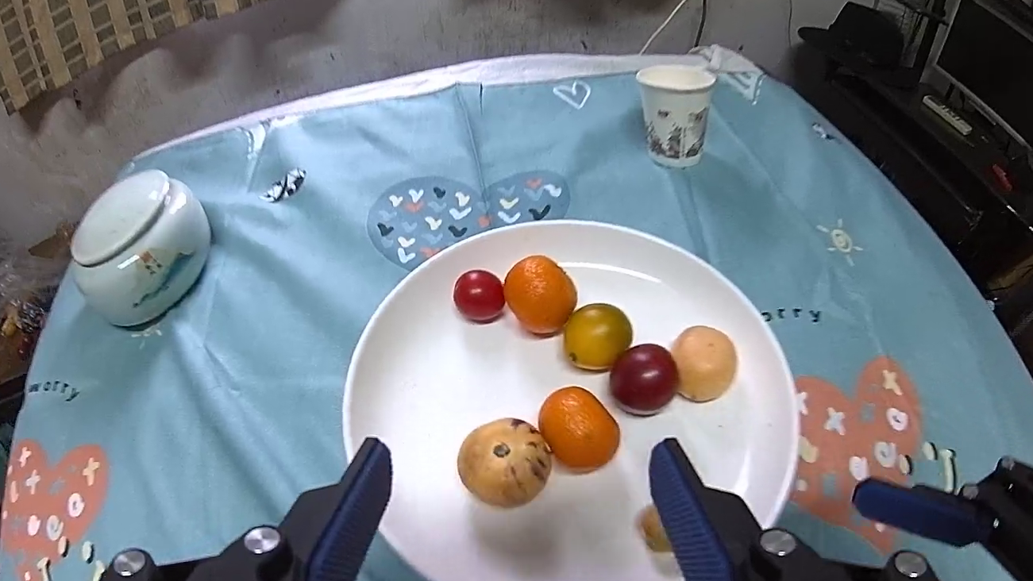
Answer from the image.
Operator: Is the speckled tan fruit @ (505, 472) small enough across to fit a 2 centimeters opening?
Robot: no
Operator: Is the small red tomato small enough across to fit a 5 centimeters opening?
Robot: yes
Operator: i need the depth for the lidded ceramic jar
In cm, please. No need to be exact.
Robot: 28 centimeters
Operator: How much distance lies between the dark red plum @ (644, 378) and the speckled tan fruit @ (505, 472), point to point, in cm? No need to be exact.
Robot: 9 centimeters
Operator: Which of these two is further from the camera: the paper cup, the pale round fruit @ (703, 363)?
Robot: the paper cup
